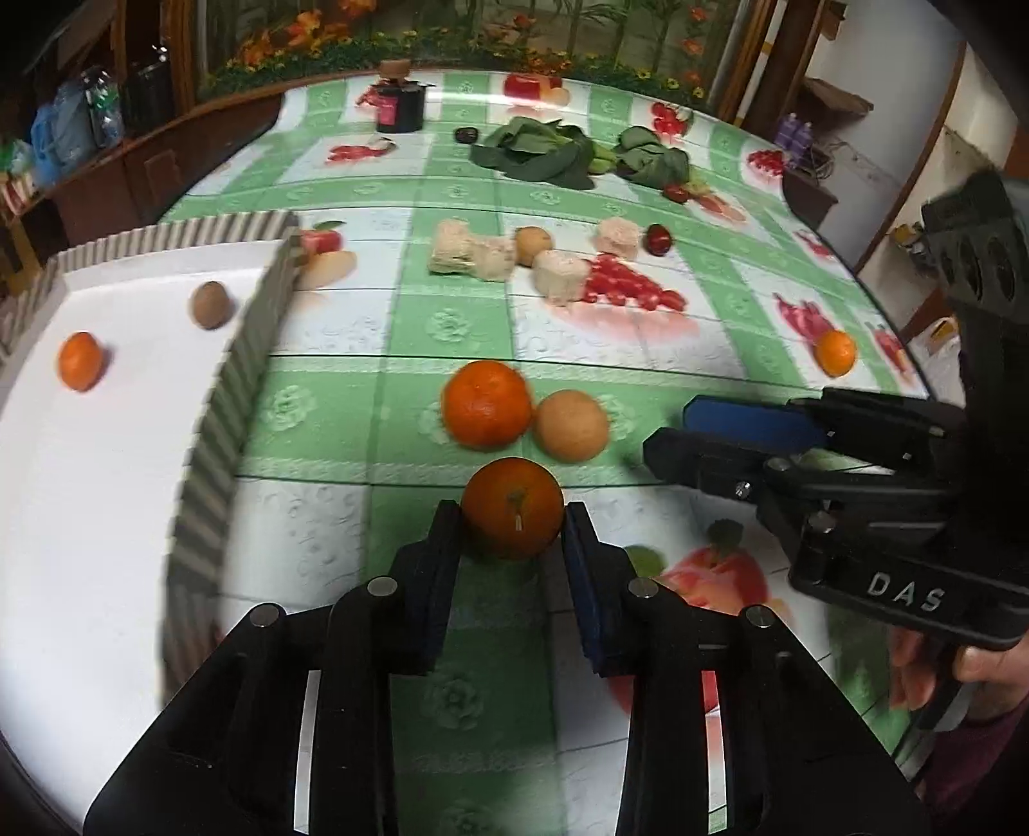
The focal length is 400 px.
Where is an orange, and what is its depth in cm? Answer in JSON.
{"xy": [487, 404], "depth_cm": 13.1}
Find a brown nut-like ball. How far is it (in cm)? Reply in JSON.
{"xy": [209, 303], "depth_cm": 14.4}
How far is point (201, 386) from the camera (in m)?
0.136
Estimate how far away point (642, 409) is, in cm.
17.2
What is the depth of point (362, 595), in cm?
7.3
